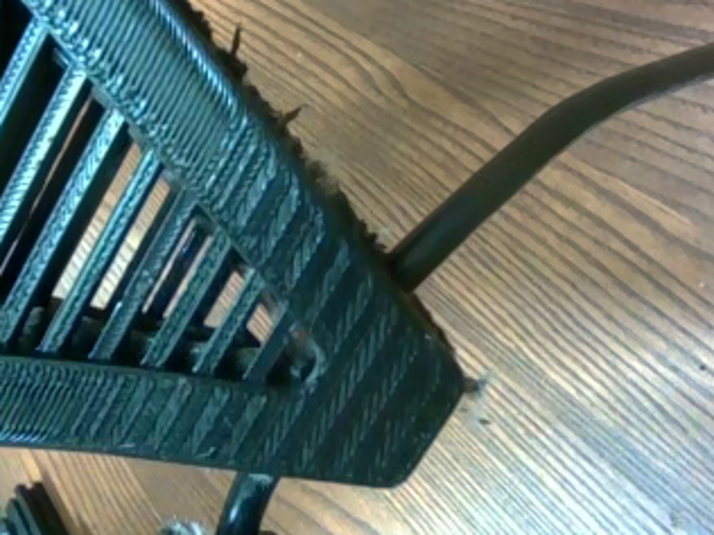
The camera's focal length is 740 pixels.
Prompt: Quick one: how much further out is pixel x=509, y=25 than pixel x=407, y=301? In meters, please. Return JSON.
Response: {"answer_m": 0.236}

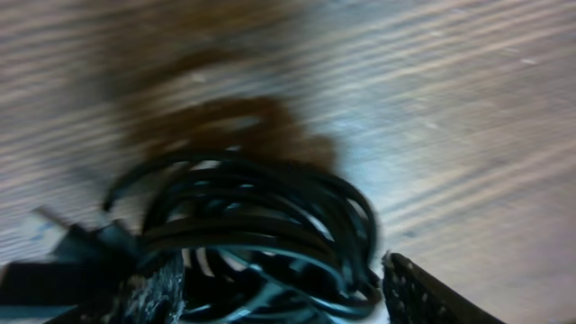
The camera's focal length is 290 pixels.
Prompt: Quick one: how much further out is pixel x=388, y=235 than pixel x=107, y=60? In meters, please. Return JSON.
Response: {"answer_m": 0.062}

